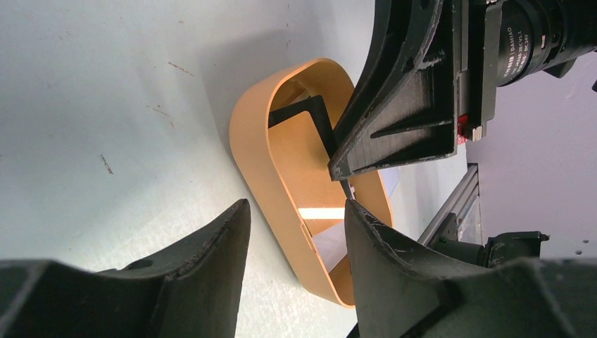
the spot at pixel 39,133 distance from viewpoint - 129 mm
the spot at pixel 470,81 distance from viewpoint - 178 mm
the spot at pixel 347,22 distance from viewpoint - 299 mm
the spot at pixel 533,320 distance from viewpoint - 33 mm
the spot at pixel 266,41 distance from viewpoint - 222 mm
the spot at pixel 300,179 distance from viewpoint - 210 mm
